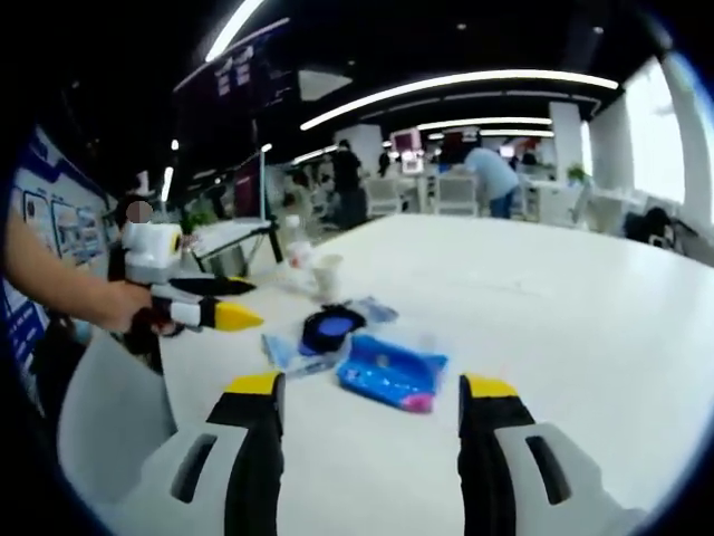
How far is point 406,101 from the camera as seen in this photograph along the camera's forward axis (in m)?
4.335

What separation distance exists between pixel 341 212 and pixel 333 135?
2.589 meters

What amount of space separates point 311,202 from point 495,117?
4626mm

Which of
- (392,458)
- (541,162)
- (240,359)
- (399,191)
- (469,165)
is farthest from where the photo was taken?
(541,162)

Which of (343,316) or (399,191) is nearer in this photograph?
(343,316)

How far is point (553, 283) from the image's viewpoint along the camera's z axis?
15.69 inches

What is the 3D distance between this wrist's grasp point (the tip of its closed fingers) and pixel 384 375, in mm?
162

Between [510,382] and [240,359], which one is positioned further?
[240,359]

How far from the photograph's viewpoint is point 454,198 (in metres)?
2.409

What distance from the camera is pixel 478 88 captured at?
3.415m

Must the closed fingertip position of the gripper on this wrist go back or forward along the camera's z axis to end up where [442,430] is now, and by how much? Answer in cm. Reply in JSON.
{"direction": "forward", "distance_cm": 7.3}

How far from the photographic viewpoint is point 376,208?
3174mm

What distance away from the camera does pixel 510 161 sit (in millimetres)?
4174

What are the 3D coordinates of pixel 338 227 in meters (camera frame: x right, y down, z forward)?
(-0.493, -0.747, 3.896)

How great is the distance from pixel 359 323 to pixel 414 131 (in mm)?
3499

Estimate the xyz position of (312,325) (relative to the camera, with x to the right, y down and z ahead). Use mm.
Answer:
(-93, 90, 383)

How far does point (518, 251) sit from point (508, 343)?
1.285ft

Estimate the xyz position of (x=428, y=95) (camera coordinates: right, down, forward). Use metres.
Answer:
(1.348, -3.906, 4.043)

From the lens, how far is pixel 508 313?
1.162 ft

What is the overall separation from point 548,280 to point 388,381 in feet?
1.364

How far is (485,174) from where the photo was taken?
7.050ft

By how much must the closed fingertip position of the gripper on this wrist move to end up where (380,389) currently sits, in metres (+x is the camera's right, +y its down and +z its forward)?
(0.004, 0.084, 0.128)

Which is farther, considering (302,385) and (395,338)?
(395,338)

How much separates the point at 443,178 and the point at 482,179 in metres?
0.440

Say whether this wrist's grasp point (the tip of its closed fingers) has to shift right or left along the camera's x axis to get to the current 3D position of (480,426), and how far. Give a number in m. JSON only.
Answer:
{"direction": "right", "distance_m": 0.026}

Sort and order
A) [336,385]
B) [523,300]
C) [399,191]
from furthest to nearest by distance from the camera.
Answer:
[399,191] → [523,300] → [336,385]

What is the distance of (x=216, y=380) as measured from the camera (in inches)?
11.73
